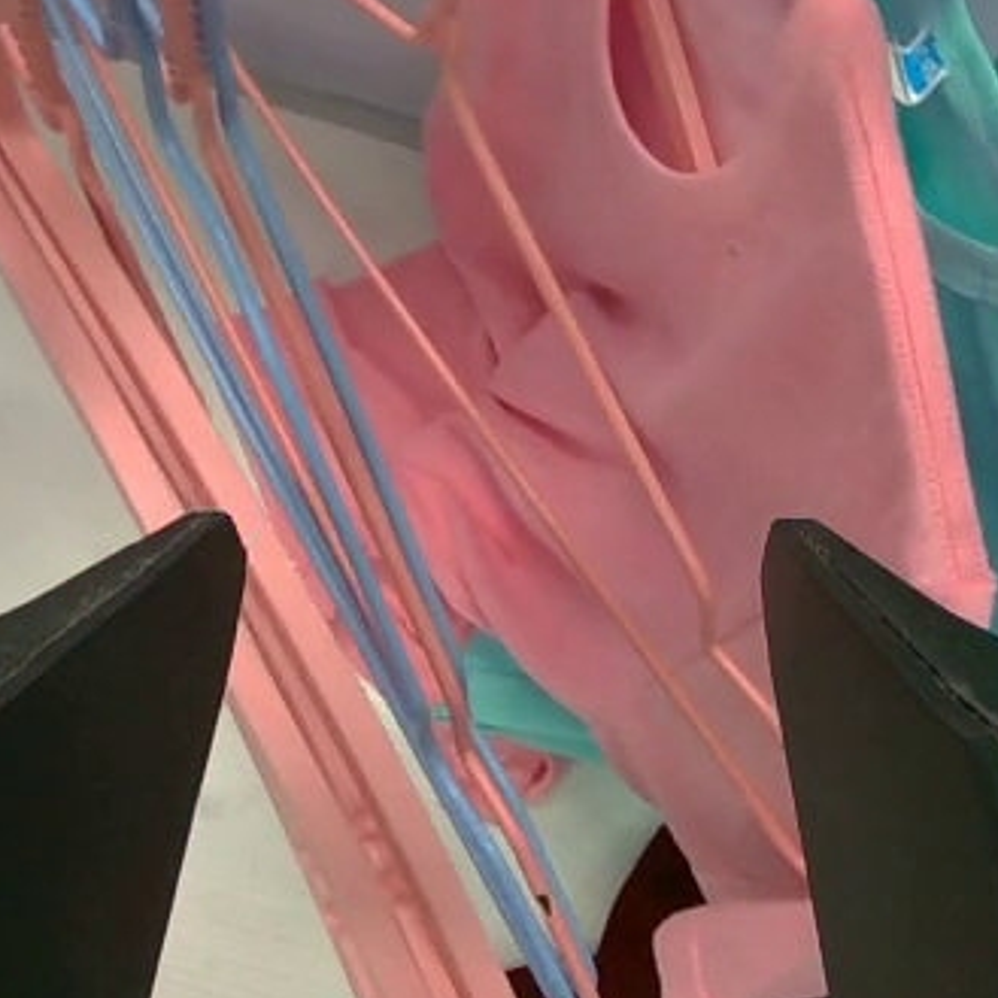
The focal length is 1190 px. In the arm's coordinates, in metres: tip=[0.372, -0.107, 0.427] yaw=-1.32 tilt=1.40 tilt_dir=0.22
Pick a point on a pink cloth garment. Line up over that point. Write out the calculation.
Pink cloth garment: at (750, 295)
Going straight down, the gripper lands at: (371, 909)
Error right in the picture ≈ 0.079 m
Error up in the picture ≈ 0.120 m
Picture right, in the arm's axes = (cos(yaw), sin(yaw)) = (cos(-1.32), sin(-1.32)) = (0.248, -0.969)
Picture up, in the arm's axes = (-sin(yaw), cos(yaw)) = (0.969, 0.248)
Move = error right * picture right + error up * picture up = 0.079 * (0.248, -0.969) + 0.120 * (0.969, 0.248) = (0.136, -0.047) m
Target = tip + move = (0.372, -0.107) + (0.136, -0.047) = (0.508, -0.154) m
Distance to move = sqrt(0.136^2 + (-0.047)^2) = 0.144 m
Lined up to begin with (within 0.02 m)? 0.144 >= 0.02, so no
